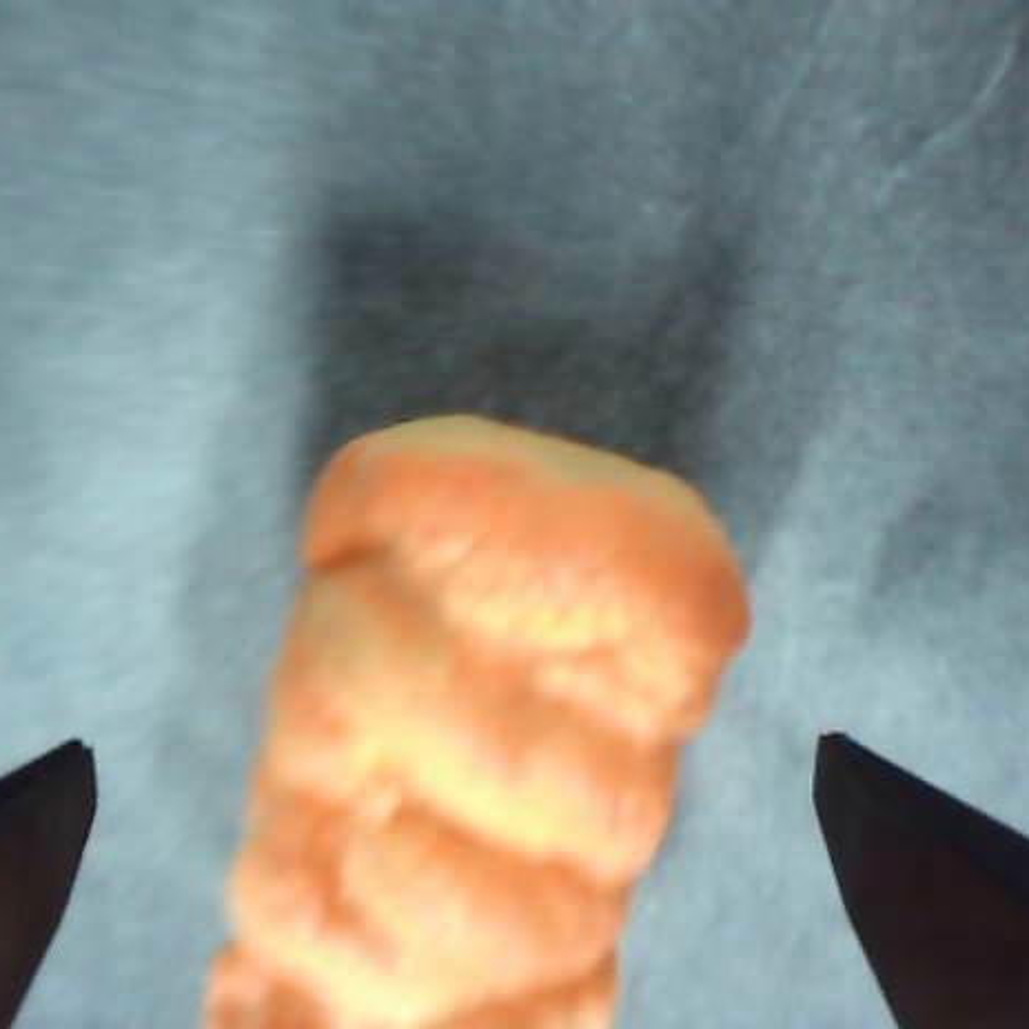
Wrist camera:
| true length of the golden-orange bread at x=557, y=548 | 5 cm |
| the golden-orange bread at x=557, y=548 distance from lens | 11 cm |
